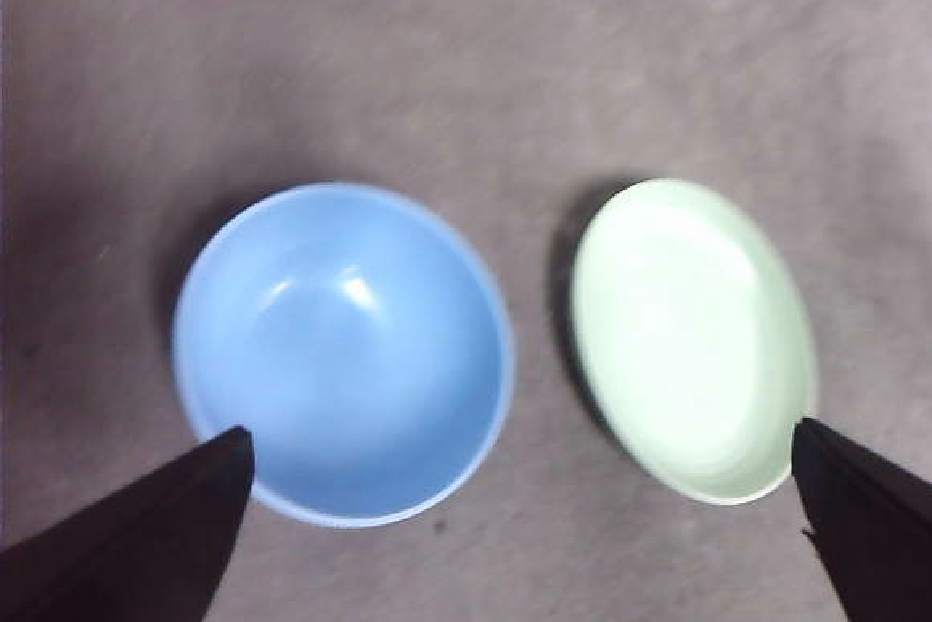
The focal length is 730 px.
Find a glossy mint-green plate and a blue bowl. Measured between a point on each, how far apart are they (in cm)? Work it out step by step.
Glossy mint-green plate: pixel (694, 343), depth ≈ 46.6 cm
Blue bowl: pixel (344, 327), depth ≈ 34.3 cm
Difference in the image plane ≈ 19.4 cm
Depth difference = 46.6 - 34.3 = 12.3 cm
Total distance = sqrt(difference in the image plane^2 + depth difference^2) = sqrt(19.4^2 + 12.3^2) = 23.0 cm
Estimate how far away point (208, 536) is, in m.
0.107
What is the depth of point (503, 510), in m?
0.361
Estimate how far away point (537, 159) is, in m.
0.445
